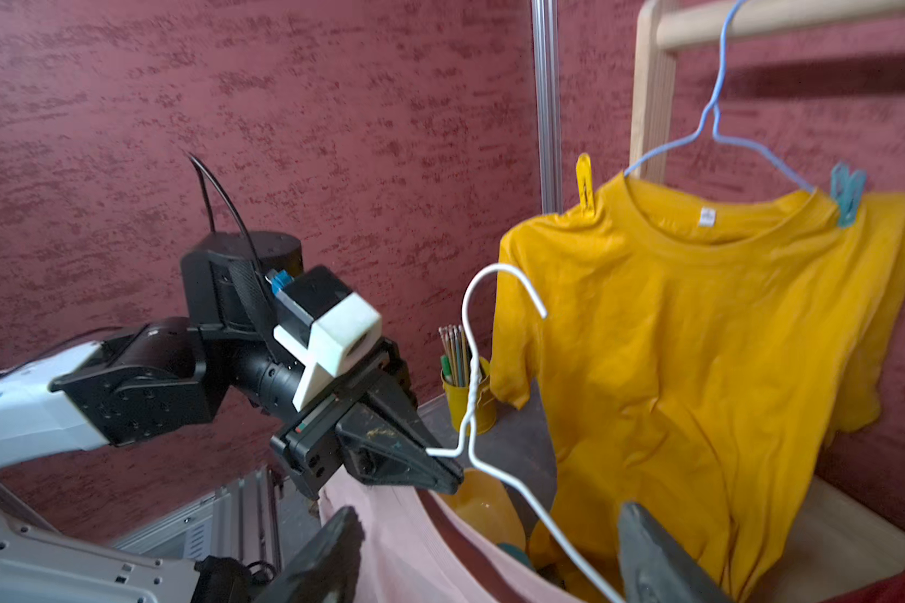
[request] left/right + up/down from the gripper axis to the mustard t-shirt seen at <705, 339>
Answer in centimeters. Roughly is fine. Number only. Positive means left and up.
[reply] (-26, -13)
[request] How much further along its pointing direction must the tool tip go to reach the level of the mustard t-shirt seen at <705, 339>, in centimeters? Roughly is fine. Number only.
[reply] 32
